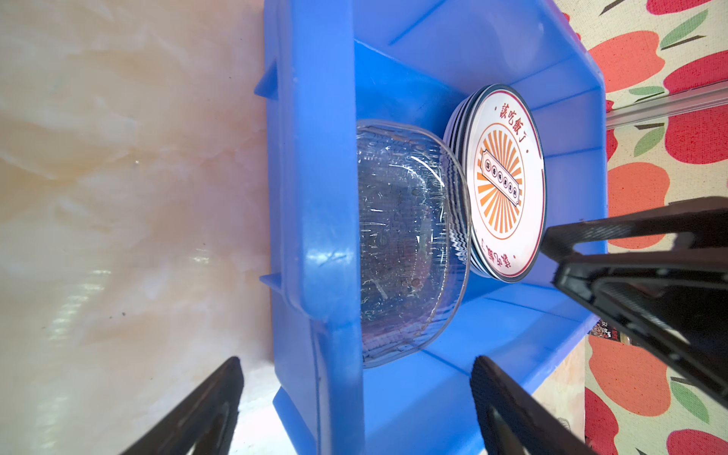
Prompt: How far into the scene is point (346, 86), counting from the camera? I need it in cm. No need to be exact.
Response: 7 cm

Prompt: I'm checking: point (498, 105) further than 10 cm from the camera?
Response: Yes

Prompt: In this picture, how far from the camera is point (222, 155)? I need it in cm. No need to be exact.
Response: 14 cm

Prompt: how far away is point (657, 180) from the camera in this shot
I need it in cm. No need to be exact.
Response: 56 cm

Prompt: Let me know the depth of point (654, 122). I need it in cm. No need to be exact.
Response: 57 cm

